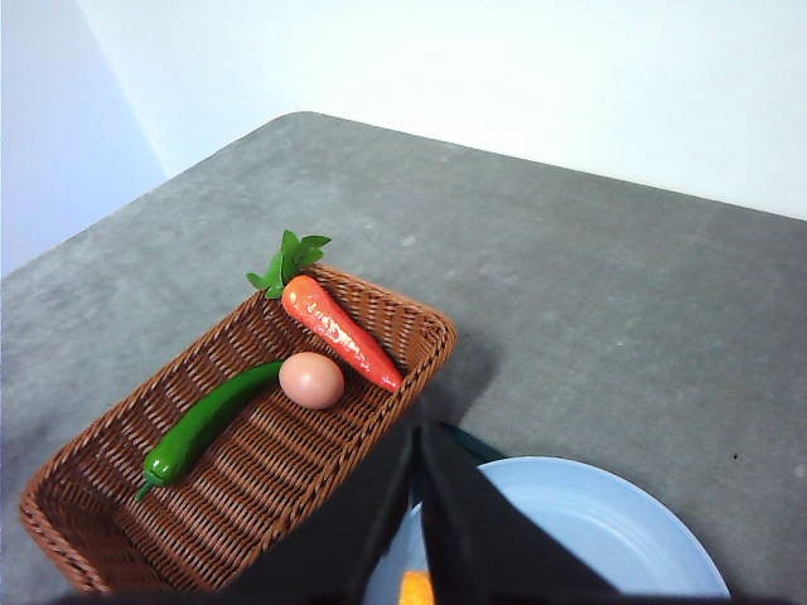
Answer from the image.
Camera-frame coordinates of the long green pepper (x right, y down, z forward), in m? (-0.175, 0.115, 0.415)
Give the position of the small pinkish egg in the camera frame (x right, y down, z forward), in m. (-0.079, 0.063, 0.440)
